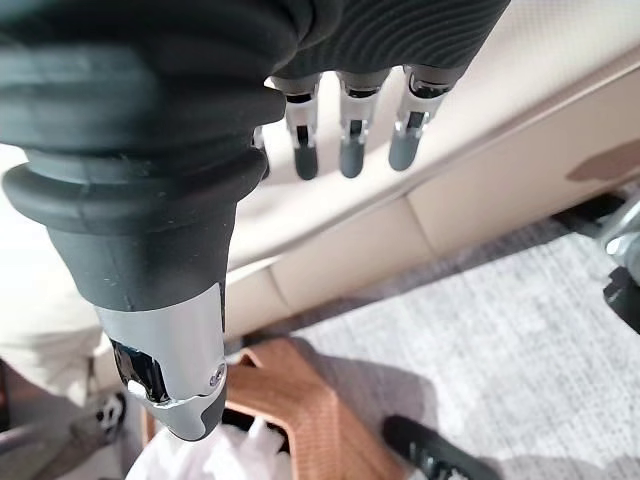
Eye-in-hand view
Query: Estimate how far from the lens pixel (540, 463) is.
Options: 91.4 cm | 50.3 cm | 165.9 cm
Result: 50.3 cm
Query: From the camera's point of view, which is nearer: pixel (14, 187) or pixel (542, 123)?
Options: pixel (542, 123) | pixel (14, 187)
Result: pixel (14, 187)
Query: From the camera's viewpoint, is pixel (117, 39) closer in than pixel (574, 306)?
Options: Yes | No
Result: Yes
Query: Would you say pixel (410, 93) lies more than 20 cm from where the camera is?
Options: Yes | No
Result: No
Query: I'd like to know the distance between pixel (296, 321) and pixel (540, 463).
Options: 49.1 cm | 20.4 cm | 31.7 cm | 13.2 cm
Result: 49.1 cm
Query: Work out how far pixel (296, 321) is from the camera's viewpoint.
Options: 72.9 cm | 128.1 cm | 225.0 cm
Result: 72.9 cm
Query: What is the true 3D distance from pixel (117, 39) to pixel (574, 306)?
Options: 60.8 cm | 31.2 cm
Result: 60.8 cm
